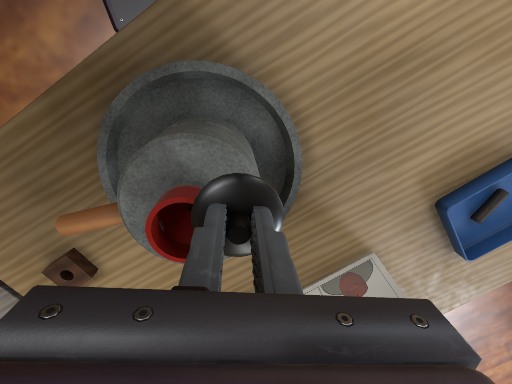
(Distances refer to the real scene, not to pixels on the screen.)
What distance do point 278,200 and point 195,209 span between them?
0.050 meters

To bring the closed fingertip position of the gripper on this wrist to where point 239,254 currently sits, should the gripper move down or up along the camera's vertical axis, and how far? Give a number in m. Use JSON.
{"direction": "down", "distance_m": 0.024}

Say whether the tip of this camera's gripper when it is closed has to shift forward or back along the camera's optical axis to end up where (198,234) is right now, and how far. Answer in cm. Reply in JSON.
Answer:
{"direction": "back", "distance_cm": 4.0}

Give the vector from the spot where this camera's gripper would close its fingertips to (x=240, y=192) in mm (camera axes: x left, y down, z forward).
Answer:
(-2, -16, -5)

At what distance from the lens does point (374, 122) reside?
36.7 centimetres

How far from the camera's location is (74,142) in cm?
34.8

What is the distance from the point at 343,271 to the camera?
0.449 m

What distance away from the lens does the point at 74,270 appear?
39.6cm

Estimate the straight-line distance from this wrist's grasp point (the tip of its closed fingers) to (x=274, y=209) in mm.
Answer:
23

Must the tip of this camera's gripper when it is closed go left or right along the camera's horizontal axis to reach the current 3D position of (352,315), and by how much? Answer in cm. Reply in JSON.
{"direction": "right", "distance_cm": 3.6}

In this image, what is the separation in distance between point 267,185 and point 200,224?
4.7 cm

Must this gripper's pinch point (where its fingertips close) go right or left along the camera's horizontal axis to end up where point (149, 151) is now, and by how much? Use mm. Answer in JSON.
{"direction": "left", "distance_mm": 75}

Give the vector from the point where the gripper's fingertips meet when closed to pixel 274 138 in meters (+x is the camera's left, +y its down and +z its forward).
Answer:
(-0.034, -0.084, 0.172)

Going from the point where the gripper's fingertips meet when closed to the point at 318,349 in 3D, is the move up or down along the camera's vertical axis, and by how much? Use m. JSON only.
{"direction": "down", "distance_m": 0.019}

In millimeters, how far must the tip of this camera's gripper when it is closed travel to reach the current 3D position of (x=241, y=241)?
17

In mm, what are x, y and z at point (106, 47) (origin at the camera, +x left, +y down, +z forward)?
(173, -168, 311)

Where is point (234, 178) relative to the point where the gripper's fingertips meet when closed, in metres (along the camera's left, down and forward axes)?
(0.002, -0.025, -0.007)

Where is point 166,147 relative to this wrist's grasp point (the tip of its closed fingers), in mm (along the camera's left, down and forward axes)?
(61, -52, 53)

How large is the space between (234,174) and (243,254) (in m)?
0.055

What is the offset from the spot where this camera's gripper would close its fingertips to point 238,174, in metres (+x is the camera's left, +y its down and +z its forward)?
(0.000, -0.027, -0.006)
